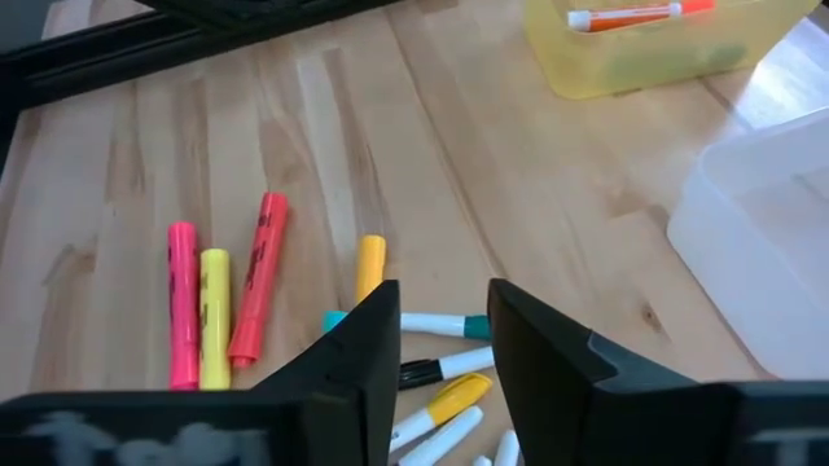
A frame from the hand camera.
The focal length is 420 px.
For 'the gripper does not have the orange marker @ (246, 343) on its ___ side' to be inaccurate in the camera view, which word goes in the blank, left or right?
Left

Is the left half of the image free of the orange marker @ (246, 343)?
No

